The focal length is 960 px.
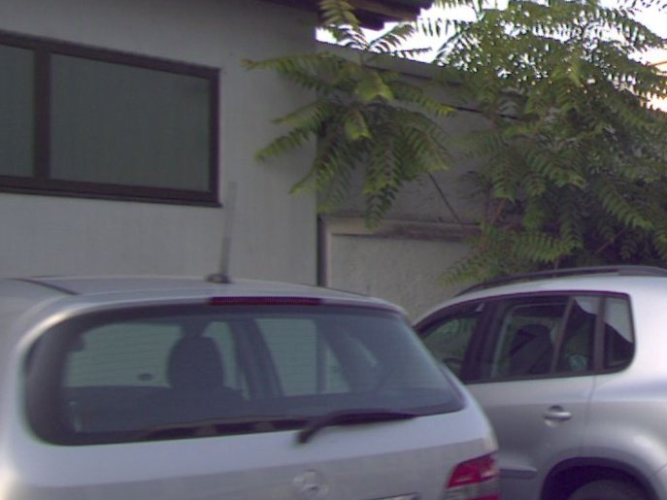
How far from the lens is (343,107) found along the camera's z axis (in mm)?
7888

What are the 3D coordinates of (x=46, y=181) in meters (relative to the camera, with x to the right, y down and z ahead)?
(-1.87, -0.44, 7.06)

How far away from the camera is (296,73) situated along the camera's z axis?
7794 millimetres

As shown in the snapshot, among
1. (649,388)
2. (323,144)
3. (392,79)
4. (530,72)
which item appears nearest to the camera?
(649,388)

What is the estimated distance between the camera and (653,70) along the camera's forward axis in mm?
7803

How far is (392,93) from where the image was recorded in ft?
24.2

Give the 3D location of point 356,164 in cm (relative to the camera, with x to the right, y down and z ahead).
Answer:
(22, -71, 851)

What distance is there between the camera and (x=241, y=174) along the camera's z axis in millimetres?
7731

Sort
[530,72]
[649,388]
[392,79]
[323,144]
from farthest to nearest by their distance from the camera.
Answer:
1. [530,72]
2. [392,79]
3. [323,144]
4. [649,388]

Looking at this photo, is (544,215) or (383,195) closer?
(544,215)

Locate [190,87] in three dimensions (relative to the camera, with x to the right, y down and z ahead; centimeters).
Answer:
(-101, -116, 763)

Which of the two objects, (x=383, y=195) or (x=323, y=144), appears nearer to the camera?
(x=323, y=144)

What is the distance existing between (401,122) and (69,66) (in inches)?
110

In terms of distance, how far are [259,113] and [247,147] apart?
0.28m

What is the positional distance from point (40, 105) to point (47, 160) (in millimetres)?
361

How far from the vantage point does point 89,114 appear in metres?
7.19

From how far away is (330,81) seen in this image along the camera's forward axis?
27.4 feet

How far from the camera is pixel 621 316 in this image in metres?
4.49

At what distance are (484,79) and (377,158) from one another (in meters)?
1.16

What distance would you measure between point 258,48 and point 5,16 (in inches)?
70.8

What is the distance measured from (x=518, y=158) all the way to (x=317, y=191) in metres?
1.71

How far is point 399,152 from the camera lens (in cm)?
796

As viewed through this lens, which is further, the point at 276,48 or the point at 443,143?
the point at 443,143
